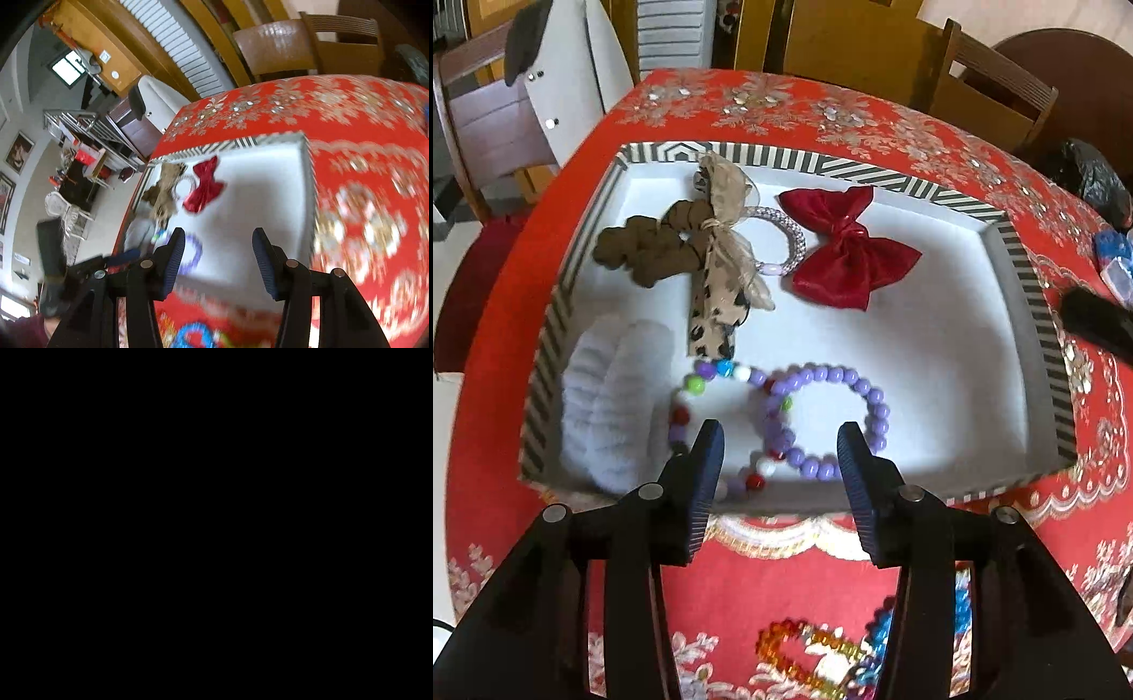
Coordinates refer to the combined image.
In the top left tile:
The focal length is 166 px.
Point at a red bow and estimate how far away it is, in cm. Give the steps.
Position in the image: (203, 187)
Edges: (198, 212), (215, 155)
Span in pixels = √((215 − 198)² + (212 − 155)²) = 59 px
Real span ≈ 10.7 cm
Depth = focal length × real span / span in pixels = 166 × 10.7 / 59 = 30.1 cm
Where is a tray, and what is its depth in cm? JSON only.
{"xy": [308, 171], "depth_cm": 19.8}
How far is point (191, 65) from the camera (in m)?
0.768
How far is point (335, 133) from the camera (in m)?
0.211
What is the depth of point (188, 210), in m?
0.278
